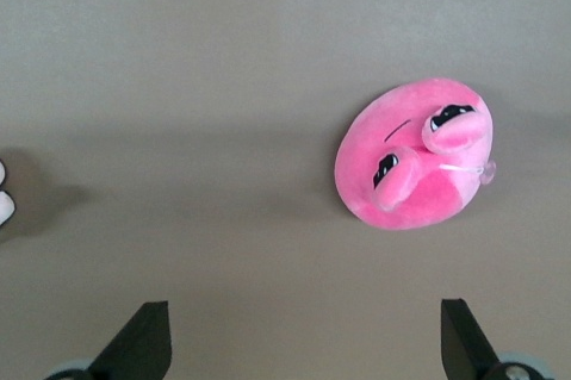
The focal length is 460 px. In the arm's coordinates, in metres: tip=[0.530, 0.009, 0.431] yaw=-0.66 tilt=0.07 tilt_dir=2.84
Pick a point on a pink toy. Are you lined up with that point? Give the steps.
Pink toy: pixel (414, 162)
Spot straight below the gripper: (344, 147)
Gap right in the image ≈ 0.067 m
Gap up in the image ≈ 0.004 m
Image right, in the arm's axes = (cos(yaw), sin(yaw)) = (cos(-0.66), sin(-0.66)) = (0.790, -0.613)
Image up, in the arm's axes = (-sin(yaw), cos(yaw)) = (0.613, 0.790)
Move = gap right × image right + gap up × image up = 0.067 × (0.790, -0.613) + 0.004 × (0.613, 0.790) = (0.055, -0.038) m
Goal = tip + move = (0.530, 0.009) + (0.055, -0.038) = (0.585, -0.029) m
Distance to move = √(0.055² + (-0.038)²) = 0.067 m
Lined up (within 0.02 m)? 0.067 ≥ 0.02, so no
